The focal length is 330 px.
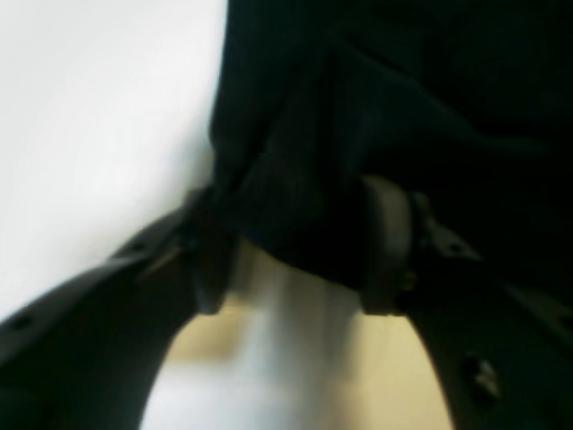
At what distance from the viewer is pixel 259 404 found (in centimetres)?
10.5

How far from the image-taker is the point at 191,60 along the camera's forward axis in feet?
0.391

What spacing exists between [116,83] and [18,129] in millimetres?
37

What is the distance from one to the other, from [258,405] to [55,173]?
4.03 inches

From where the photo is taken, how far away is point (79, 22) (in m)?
0.126

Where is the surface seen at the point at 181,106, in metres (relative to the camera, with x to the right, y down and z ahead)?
(-0.037, -0.038, 0.116)

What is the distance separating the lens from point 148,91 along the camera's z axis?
118 millimetres

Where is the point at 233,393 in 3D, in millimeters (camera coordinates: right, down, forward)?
(-17, 58, 106)

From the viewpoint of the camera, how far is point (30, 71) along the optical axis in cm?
12.2

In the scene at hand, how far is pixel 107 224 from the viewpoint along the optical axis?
108 millimetres

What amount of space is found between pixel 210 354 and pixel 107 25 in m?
0.126

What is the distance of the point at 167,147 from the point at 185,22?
0.050 m

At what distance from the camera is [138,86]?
11.9cm

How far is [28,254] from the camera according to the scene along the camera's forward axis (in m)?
0.107

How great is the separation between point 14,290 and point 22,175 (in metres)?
0.038

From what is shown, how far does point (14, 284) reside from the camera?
0.105 m

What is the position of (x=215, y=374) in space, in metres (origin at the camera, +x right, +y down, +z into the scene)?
(-0.023, 0.052, 0.107)
